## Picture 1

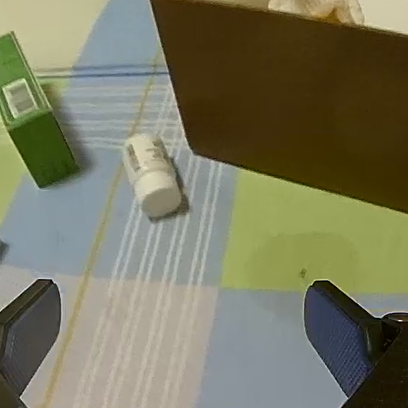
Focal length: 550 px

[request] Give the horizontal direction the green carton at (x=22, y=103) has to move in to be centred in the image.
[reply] right
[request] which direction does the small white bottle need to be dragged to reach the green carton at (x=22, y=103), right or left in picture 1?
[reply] left
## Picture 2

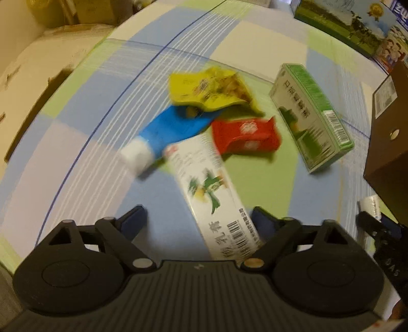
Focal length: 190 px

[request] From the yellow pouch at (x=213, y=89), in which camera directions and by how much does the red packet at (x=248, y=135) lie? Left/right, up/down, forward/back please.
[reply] 29mm to the right, 55mm down, 29mm back
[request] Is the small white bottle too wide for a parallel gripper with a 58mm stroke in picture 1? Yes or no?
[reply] no
